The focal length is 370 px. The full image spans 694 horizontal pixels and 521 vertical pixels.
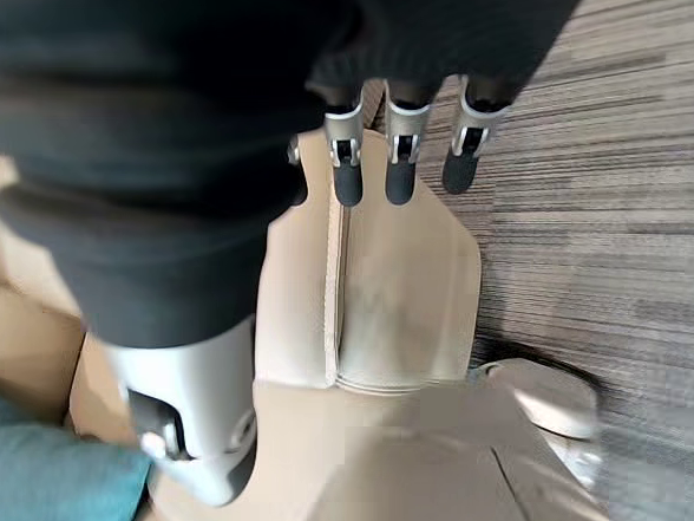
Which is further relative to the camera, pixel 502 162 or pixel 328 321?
pixel 502 162

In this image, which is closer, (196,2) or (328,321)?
(196,2)

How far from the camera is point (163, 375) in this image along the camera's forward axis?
6.5cm

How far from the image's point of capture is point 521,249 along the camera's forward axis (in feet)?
2.09

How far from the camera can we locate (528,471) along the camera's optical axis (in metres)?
0.19

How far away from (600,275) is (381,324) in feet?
1.40

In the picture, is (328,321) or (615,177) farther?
(615,177)

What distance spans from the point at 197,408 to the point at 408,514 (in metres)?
0.15

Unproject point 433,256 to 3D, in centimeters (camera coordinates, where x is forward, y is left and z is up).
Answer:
(40.1, -9.2, 0.4)

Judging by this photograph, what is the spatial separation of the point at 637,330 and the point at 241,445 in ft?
2.06

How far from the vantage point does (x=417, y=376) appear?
37.5cm

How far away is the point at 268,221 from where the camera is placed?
0.205 ft

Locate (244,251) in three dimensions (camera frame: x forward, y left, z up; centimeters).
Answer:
(6.2, 1.7, 0.2)

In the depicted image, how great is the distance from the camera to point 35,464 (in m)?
0.41

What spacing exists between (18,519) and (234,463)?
19.97 inches

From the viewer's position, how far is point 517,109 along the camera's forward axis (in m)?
0.69

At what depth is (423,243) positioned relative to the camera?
14.92 inches

